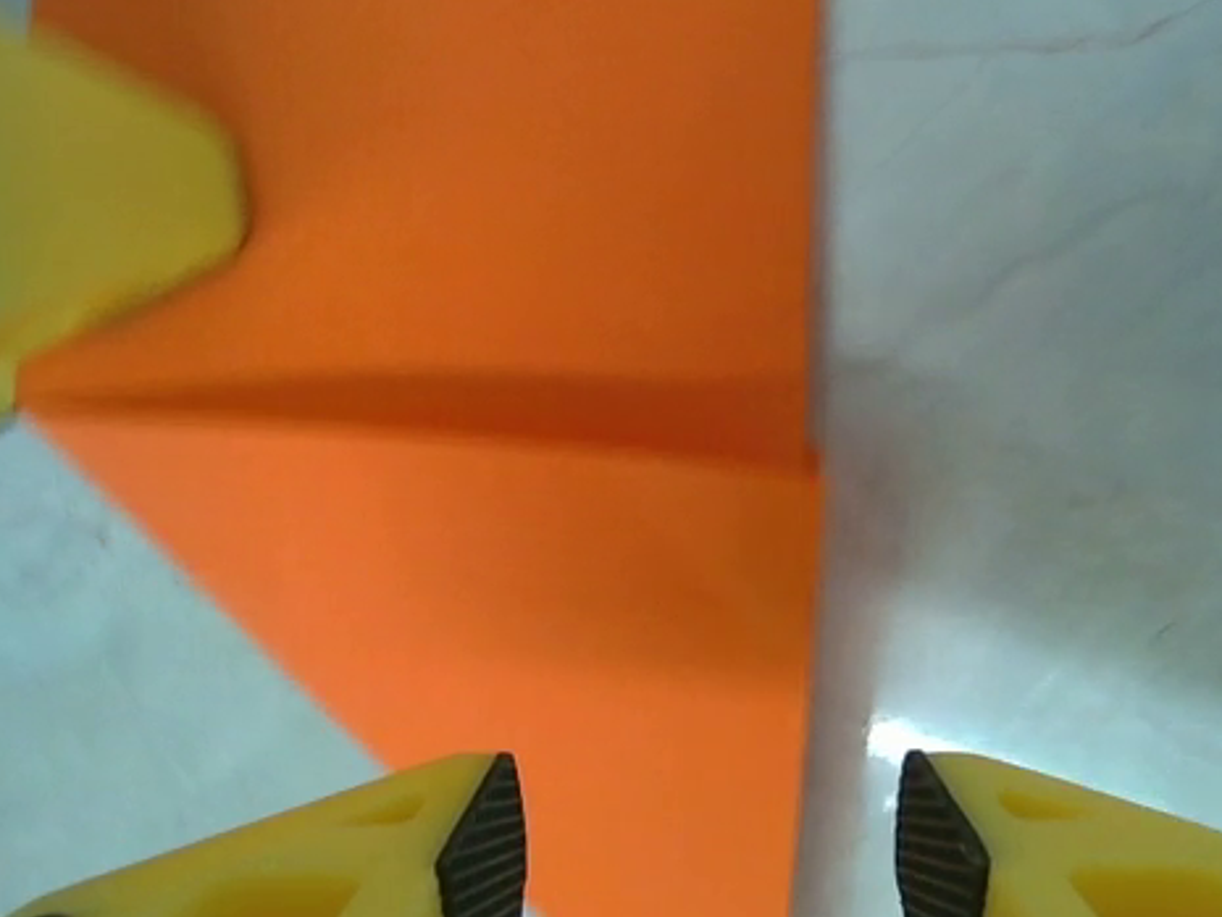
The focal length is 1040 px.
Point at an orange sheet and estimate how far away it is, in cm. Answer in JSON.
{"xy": [474, 440], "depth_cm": 13.0}
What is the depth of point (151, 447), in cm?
13.1
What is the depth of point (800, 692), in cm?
12.8
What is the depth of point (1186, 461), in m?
0.120
